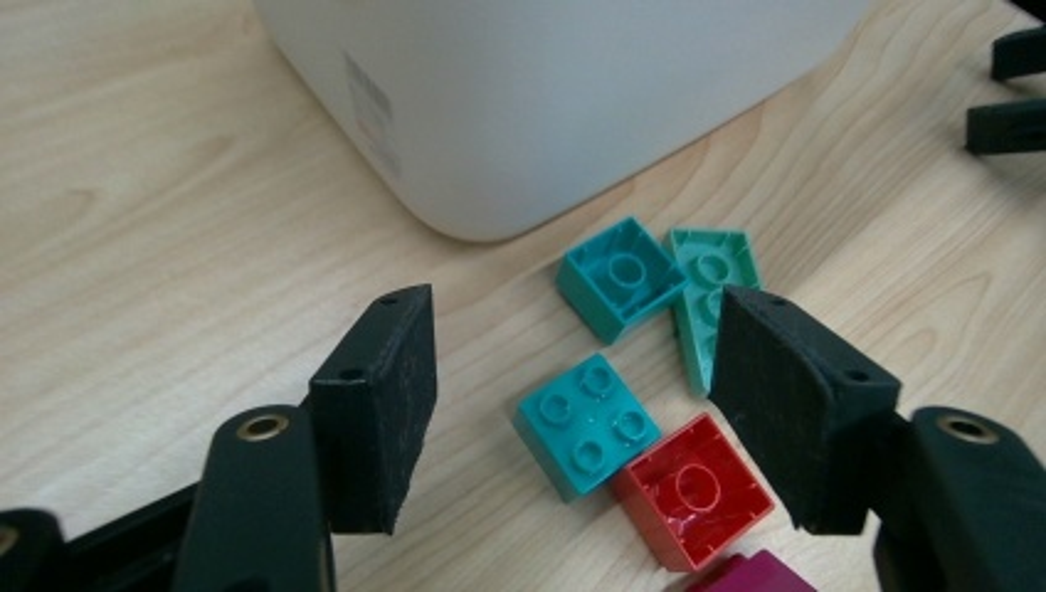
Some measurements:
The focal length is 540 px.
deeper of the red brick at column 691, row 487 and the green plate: green plate
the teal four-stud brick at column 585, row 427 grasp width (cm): 3.5
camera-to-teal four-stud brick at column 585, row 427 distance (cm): 15.6
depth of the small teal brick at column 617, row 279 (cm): 18.9
